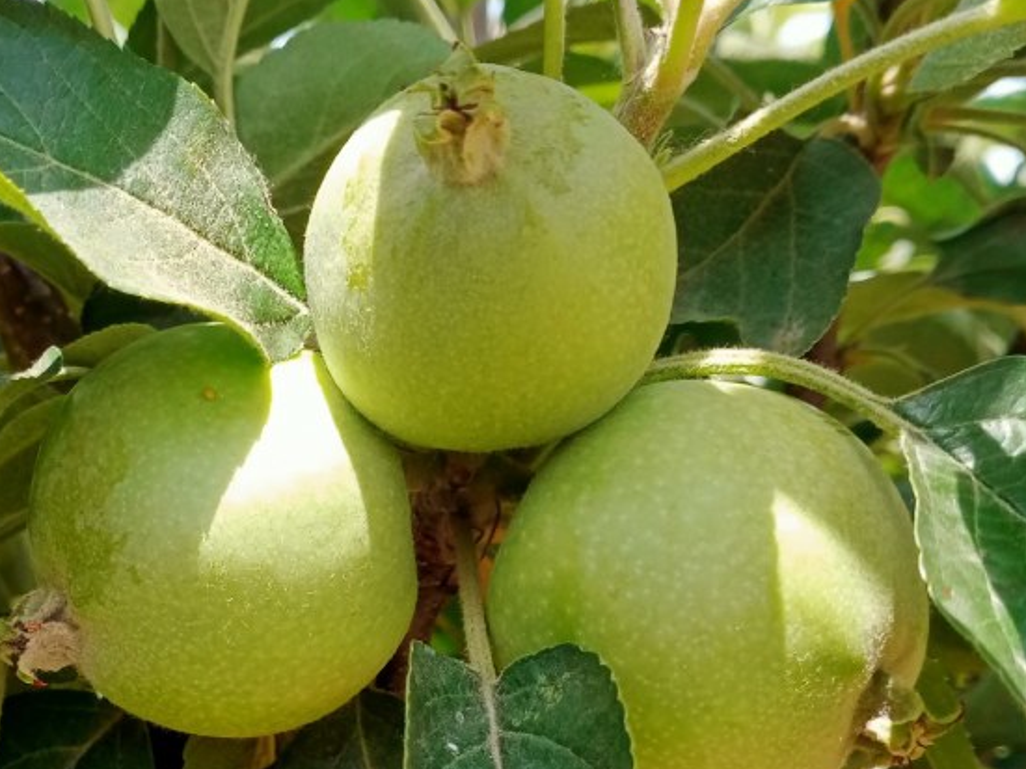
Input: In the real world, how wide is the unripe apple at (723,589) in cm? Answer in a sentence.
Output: Measured across, the unripe apple at (723,589) comes to 4.1 cm.
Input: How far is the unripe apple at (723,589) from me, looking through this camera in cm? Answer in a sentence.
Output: From the lens, the unripe apple at (723,589) is about 23.6 cm away.
